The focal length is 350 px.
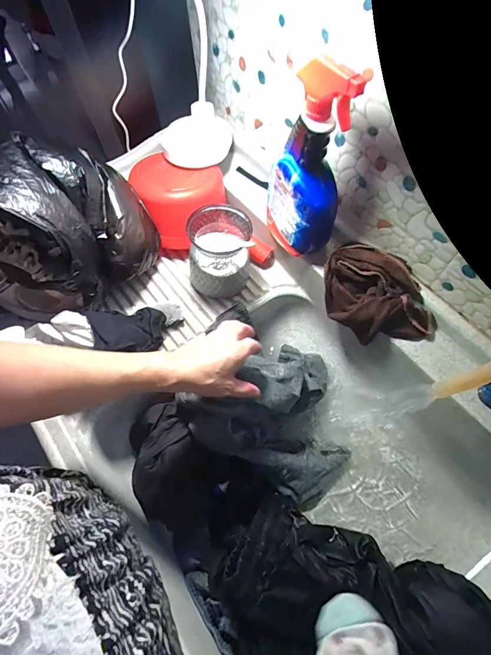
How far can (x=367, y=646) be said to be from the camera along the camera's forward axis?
13.25 inches

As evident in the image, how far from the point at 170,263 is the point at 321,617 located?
1.881ft

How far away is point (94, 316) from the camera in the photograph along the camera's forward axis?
19.41 inches

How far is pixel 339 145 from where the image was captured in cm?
50.1

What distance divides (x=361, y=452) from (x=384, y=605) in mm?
220

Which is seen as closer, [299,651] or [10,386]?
[10,386]

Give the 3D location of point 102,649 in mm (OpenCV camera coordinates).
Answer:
(-73, 165, 180)

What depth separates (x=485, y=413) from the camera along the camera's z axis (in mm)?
474

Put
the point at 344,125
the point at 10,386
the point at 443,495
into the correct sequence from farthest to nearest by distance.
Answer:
the point at 443,495 > the point at 344,125 > the point at 10,386

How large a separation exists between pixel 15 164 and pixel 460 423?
756mm

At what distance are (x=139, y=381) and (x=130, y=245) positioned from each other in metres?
0.244

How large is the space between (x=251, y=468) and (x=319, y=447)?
0.451ft

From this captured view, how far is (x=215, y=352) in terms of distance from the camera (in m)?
0.452

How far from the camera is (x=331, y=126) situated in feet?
1.376

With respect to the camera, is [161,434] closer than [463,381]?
No

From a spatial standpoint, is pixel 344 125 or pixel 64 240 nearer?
pixel 344 125

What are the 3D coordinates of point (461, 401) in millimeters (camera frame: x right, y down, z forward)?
(301, 103, 486)

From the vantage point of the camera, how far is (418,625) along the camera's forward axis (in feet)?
1.326

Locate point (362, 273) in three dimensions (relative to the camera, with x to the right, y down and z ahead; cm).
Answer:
(17.7, -8.3, 53.1)

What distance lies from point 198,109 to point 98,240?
0.333m

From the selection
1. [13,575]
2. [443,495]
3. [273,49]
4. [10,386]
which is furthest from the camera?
[443,495]

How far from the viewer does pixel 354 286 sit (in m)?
0.548

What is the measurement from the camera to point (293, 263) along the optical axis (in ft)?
2.130
